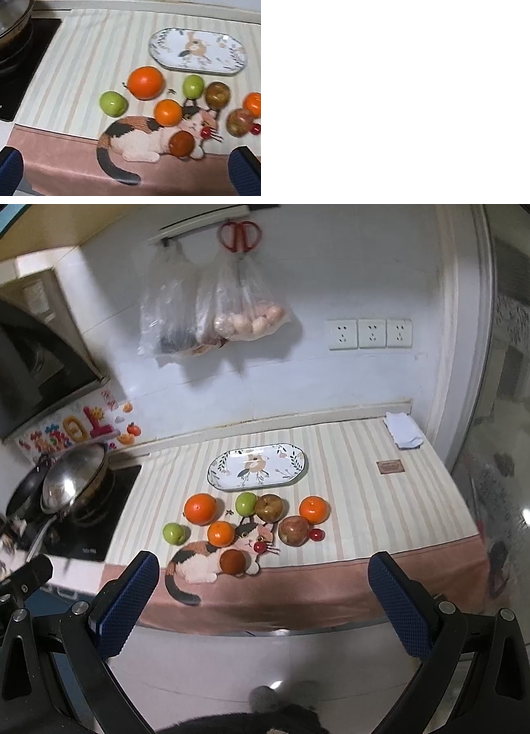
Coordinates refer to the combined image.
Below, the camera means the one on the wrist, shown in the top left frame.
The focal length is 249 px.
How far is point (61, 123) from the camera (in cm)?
55.9
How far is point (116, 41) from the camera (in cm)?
72.3
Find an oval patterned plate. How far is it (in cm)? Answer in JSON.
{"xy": [198, 51], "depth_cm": 67.3}
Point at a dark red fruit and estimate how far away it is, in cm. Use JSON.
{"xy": [182, 143], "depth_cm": 47.0}
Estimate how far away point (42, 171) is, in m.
0.502
